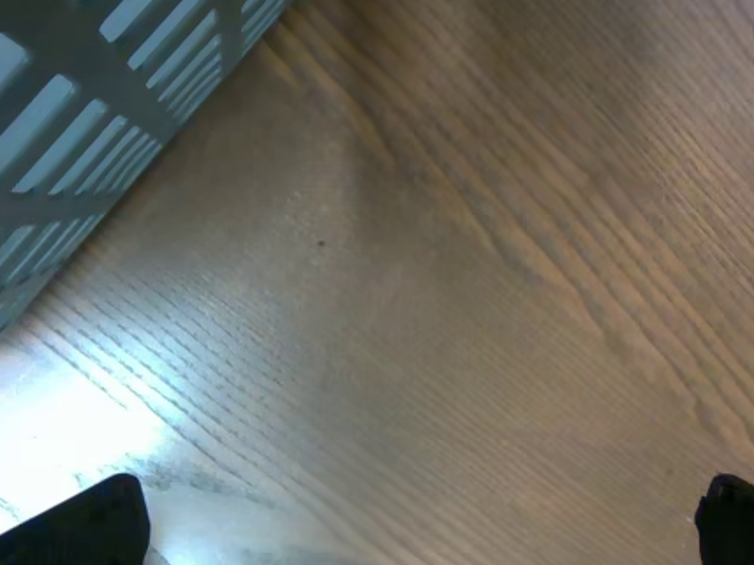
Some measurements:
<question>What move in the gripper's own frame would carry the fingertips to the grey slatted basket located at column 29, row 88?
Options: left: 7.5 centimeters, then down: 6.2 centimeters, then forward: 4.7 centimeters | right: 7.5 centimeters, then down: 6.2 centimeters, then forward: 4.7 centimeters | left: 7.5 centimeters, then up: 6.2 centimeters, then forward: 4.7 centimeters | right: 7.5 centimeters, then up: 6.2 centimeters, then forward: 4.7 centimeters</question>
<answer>left: 7.5 centimeters, then up: 6.2 centimeters, then forward: 4.7 centimeters</answer>
